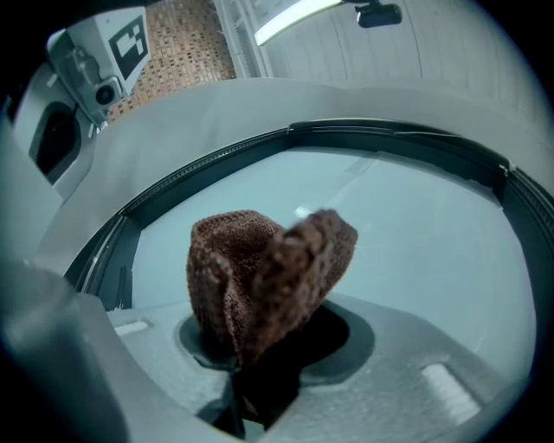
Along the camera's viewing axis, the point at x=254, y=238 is 62 millimeters out.
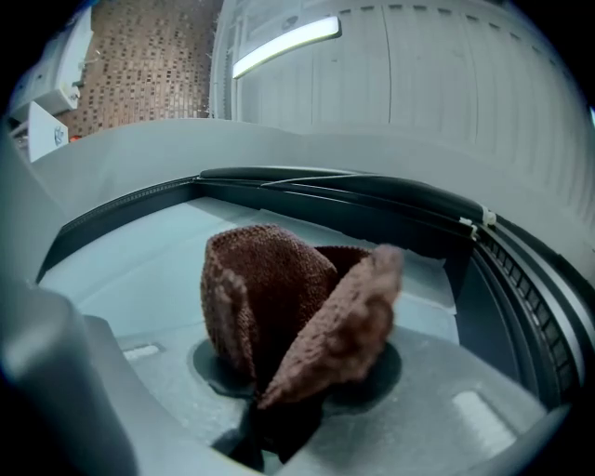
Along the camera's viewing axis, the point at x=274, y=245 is 71 millimeters out.
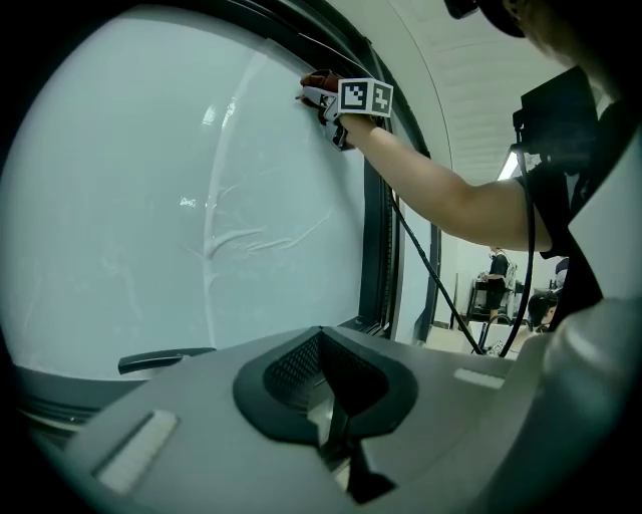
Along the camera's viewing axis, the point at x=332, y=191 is 346 millimeters out.
